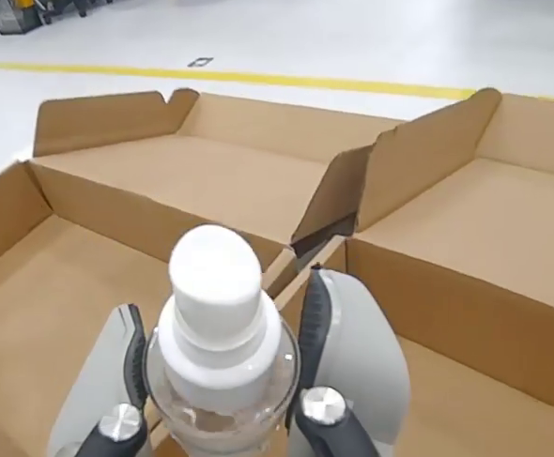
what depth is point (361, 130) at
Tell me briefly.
The distance between the lens and point (361, 130) is 47.6 cm.

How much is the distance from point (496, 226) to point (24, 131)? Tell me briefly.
The actual distance between point (496, 226) and point (24, 131) is close to 253.8 cm.

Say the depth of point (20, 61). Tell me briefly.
The z-distance from the camera to point (20, 61) is 333.9 cm.

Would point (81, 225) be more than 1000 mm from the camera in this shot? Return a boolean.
false

